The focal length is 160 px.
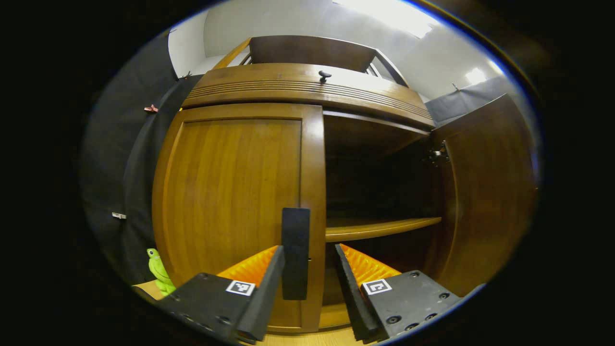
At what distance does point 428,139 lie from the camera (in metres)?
0.284

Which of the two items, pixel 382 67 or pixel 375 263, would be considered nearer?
pixel 375 263

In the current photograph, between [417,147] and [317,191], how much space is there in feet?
1.085

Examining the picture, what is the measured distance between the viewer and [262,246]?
17.9 centimetres

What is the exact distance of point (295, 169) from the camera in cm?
20.8

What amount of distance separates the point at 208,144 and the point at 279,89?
164mm

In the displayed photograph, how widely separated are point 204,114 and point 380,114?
331 mm

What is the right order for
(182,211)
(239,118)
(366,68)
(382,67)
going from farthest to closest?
(382,67) > (366,68) > (239,118) > (182,211)

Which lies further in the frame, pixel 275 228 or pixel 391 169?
pixel 391 169

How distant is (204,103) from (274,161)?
0.197m

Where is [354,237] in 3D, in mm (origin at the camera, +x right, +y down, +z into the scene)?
(70, 102, 196)

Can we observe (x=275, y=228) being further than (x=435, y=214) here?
No

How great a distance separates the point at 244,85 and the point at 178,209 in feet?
0.902

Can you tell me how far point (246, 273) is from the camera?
3.34 inches

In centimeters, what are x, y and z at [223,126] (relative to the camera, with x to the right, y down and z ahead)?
(-13.1, -8.8, 21.0)

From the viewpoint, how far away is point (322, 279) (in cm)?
16.8

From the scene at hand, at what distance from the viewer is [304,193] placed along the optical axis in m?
0.199

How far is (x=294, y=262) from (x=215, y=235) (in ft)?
0.389

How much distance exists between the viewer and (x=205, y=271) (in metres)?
0.154

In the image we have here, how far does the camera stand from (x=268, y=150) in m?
0.210

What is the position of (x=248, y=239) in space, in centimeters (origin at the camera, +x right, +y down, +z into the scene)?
(-7.6, 9.7, 17.9)

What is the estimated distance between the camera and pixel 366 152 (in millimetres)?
451

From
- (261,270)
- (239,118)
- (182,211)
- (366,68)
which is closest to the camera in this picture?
(261,270)
